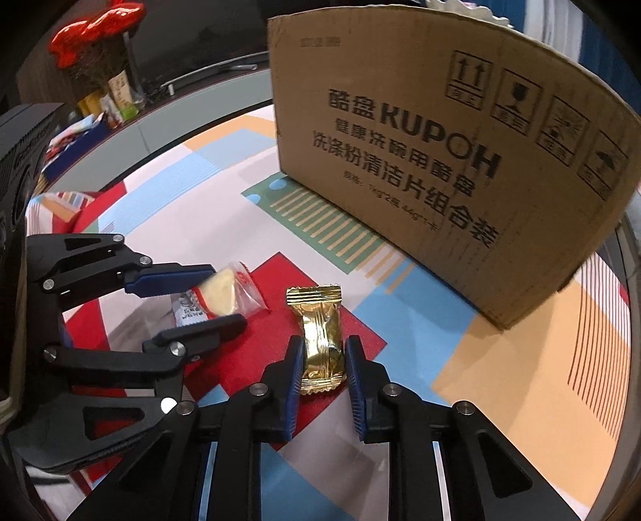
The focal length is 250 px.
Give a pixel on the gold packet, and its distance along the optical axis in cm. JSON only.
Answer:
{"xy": [320, 341], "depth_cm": 12.1}

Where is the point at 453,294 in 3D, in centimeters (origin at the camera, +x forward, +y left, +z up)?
(15.2, -8.8, -1.2)

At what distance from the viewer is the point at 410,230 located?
0.148 metres

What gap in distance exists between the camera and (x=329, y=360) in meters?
0.117

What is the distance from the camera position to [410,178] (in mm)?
122

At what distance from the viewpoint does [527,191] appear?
74 millimetres

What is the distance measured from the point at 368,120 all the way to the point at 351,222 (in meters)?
0.086

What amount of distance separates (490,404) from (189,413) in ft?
0.507

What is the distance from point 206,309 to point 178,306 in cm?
2.0

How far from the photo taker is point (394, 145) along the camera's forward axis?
0.379 feet

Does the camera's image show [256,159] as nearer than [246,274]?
No

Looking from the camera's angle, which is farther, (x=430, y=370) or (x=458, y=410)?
(x=430, y=370)

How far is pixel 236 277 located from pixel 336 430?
4.18 inches

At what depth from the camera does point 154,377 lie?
0.256ft

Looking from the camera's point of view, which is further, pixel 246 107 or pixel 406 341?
pixel 246 107

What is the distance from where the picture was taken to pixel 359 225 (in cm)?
18.7

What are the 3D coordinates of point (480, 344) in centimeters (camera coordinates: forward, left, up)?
(13.1, -10.0, -4.4)

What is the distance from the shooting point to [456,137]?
0.086 m

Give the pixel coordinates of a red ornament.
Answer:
(95,29)
